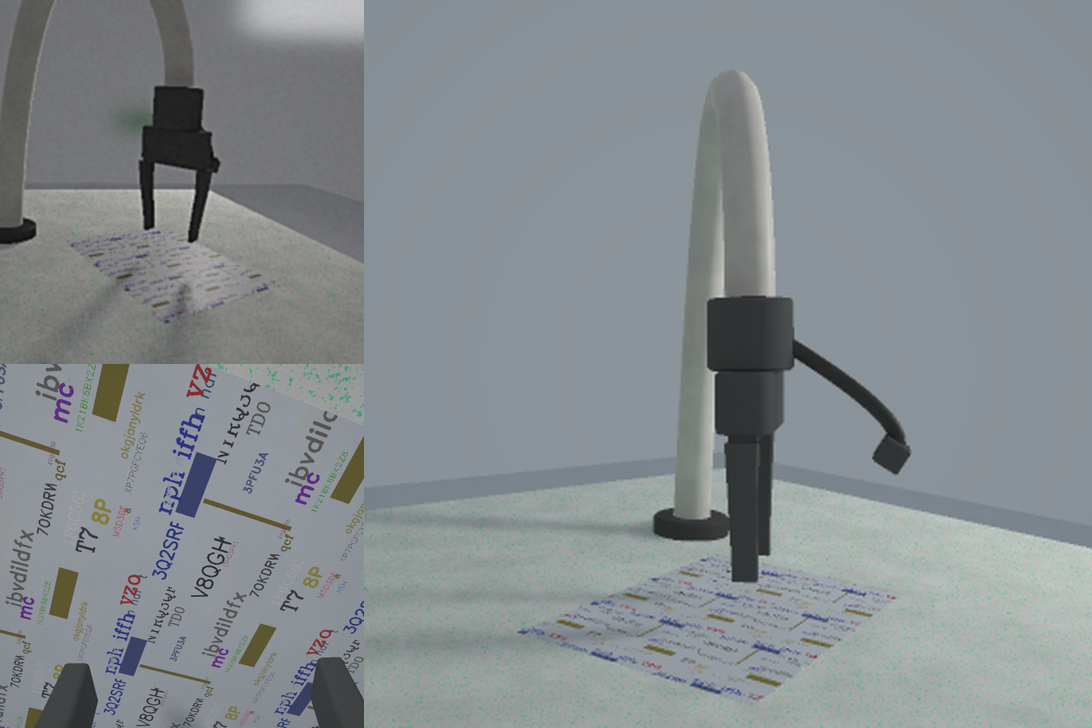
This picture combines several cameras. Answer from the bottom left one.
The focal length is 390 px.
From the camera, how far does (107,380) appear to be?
12.4 cm

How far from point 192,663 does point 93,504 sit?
8.8 centimetres

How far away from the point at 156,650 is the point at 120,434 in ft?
0.32

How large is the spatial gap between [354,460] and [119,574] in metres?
0.10

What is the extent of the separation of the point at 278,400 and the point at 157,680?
0.444ft

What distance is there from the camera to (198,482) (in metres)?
0.14

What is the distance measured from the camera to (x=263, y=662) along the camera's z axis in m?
0.18

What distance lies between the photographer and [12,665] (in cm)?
18.6

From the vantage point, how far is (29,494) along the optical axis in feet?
0.47

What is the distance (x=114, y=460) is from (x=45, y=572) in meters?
0.06

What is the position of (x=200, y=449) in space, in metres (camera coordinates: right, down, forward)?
(0.006, -0.033, 0.134)

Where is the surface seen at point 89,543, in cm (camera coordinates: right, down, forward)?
(-3.6, -0.1, 15.3)

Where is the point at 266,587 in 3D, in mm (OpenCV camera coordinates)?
(35, 17, 161)

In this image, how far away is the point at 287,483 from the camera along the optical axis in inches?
5.45

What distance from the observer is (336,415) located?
127mm

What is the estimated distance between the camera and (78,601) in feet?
0.55

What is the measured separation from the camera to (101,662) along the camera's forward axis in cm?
18.4

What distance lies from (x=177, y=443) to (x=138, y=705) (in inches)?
5.25
